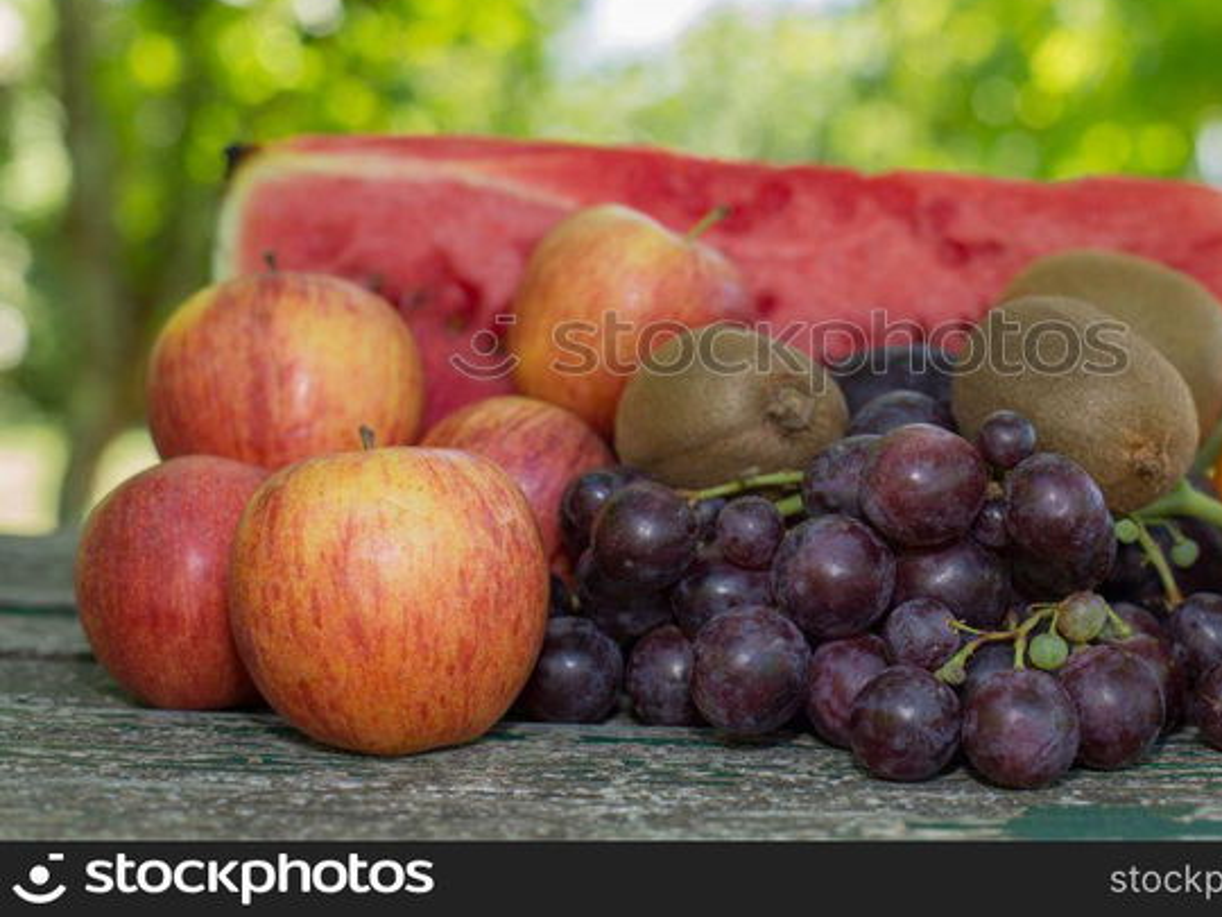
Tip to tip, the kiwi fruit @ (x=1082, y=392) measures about 6 centimetres.
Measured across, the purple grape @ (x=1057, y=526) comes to 2 centimetres.
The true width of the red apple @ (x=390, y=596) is 7 centimetres.
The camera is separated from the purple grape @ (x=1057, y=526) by 46 centimetres.
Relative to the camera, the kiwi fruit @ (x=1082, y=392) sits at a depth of 50 centimetres.
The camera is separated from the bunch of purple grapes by 48 centimetres.
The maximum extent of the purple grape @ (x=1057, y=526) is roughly 3 centimetres.
